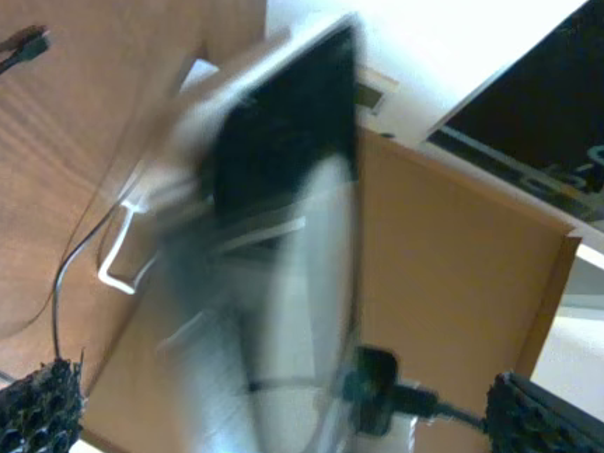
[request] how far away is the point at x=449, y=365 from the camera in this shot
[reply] It's 90.9 cm away.
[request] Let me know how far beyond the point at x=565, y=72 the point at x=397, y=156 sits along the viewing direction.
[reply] Around 34.5 cm deeper.
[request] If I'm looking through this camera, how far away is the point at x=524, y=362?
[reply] About 91.0 cm.
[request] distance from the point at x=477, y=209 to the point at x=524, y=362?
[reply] Estimated: 32.3 cm.
